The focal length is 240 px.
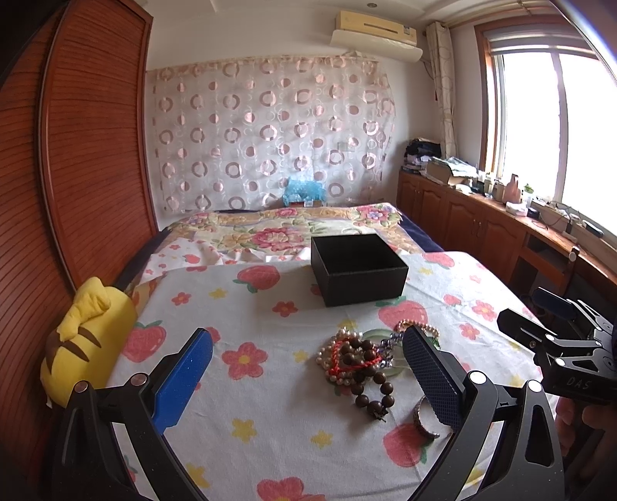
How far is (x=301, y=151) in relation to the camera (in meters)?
2.008

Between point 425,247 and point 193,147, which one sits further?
point 193,147

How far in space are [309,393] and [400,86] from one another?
2581mm

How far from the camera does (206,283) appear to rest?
15.44 inches

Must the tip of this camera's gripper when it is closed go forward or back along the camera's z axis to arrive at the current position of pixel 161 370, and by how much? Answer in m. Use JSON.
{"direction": "back", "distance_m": 0.061}

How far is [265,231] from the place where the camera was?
1293 millimetres

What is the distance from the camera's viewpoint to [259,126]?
1815 millimetres

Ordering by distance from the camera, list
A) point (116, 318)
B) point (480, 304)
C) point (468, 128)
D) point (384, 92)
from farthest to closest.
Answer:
point (384, 92) > point (468, 128) > point (116, 318) > point (480, 304)

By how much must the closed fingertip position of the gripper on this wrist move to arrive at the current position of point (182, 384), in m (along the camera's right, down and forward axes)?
(-0.049, 0.013, -0.057)

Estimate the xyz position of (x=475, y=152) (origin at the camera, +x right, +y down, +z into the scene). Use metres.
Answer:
(1.472, -0.966, 1.537)

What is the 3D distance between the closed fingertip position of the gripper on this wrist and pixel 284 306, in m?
0.220

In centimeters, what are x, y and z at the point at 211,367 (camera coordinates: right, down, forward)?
(-11.4, 12.4, 24.4)

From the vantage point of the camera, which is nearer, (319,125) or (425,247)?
(425,247)

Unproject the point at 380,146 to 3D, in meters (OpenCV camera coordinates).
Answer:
(0.693, -1.115, 2.017)

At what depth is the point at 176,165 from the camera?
182.1 cm

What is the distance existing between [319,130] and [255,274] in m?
1.943

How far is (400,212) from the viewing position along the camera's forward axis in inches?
57.68

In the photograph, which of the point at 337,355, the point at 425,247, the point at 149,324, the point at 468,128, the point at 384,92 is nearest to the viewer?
the point at 337,355

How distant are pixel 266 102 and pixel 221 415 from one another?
2184mm

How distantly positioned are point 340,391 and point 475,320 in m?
0.250

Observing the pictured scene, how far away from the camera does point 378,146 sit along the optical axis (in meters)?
2.011

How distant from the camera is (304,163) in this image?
6.812 feet

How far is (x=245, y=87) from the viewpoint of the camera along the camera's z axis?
1.603 meters

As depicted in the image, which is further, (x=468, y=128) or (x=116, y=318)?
(x=468, y=128)

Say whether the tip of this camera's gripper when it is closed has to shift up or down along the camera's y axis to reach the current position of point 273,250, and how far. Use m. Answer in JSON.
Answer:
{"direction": "up", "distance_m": 0.088}

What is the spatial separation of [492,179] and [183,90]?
272.4cm

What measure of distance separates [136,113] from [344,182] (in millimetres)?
1844
